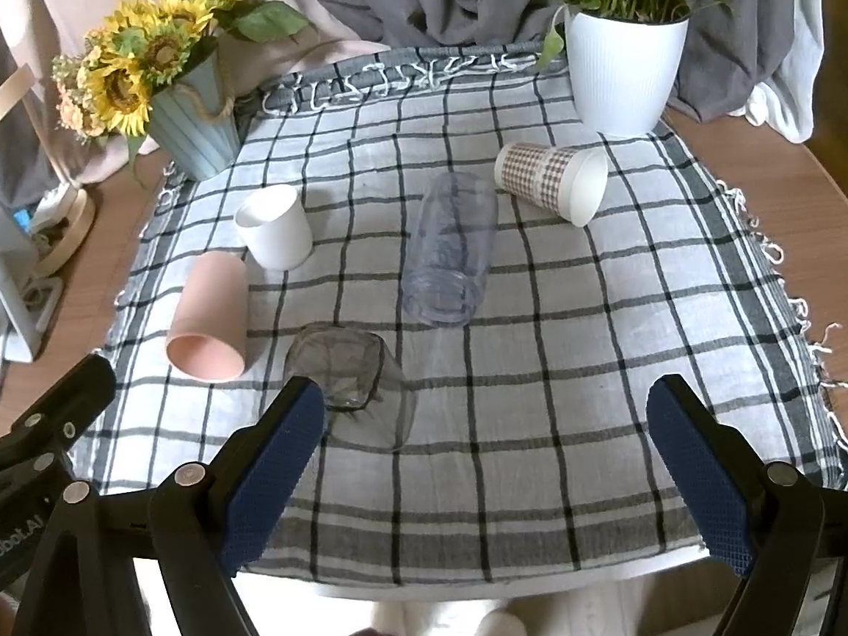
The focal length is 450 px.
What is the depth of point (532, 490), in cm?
28.3
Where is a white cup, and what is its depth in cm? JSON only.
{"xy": [272, 224], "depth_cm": 37.8}
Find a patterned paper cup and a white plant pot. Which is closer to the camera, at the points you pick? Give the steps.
Patterned paper cup: pixel (565, 181), depth ≈ 39.1 cm
White plant pot: pixel (622, 68), depth ≈ 43.7 cm
Compare the depths: 39.1 < 43.7
Answer: patterned paper cup
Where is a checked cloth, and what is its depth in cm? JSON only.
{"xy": [528, 469], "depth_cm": 29.3}
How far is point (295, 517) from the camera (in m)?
0.275
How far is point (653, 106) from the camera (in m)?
0.484
